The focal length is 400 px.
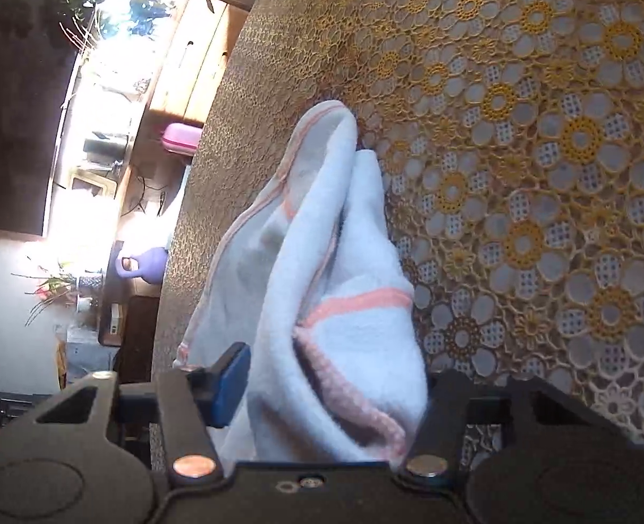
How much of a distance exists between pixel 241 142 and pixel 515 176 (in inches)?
12.23

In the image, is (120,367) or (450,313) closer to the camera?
(450,313)

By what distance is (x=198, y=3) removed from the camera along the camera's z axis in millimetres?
1237

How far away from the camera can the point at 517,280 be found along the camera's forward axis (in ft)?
0.464

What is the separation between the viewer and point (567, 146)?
0.416 feet

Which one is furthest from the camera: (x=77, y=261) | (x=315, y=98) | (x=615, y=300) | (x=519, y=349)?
(x=77, y=261)

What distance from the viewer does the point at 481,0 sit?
0.162 m

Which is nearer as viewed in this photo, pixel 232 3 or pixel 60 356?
pixel 232 3

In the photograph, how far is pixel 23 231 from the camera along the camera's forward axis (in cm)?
161.8

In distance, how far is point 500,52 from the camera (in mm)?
153

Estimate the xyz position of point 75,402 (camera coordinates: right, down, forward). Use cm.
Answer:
(-5.6, 3.2, 7.3)

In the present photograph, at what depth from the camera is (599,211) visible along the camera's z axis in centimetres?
11.5

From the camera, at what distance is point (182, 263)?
1.705ft

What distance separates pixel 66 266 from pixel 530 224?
2.129m

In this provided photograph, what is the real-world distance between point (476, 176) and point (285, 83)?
9.07 inches

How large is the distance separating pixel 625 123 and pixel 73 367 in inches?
90.84

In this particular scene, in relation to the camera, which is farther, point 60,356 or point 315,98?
point 60,356

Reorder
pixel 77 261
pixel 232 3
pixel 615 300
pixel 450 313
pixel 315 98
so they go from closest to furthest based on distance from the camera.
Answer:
pixel 615 300
pixel 450 313
pixel 315 98
pixel 232 3
pixel 77 261

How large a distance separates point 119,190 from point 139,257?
342 mm

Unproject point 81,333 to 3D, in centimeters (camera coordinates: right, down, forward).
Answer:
(-132.0, 39.8, 184.6)

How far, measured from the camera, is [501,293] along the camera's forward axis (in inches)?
5.77

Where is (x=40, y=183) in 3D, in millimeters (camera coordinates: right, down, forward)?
(-1392, -389, 1555)

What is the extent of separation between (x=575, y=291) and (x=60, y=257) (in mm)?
2239
